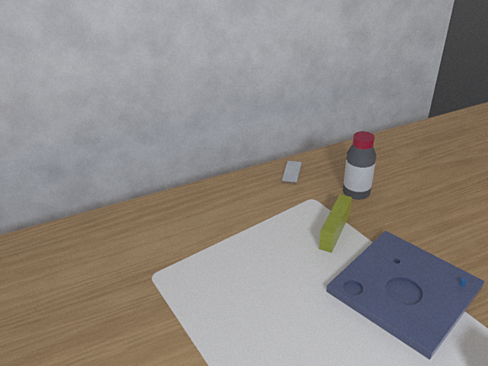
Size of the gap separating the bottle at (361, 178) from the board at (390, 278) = 0.087 m
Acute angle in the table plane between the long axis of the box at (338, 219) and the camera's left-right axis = 63°
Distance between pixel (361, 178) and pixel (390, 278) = 0.174 m
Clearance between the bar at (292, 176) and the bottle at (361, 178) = 0.074 m
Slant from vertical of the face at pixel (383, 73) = 0°
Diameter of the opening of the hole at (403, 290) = 0.042 m
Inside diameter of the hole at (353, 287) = 0.023 m
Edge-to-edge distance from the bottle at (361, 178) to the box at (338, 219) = 0.040 m
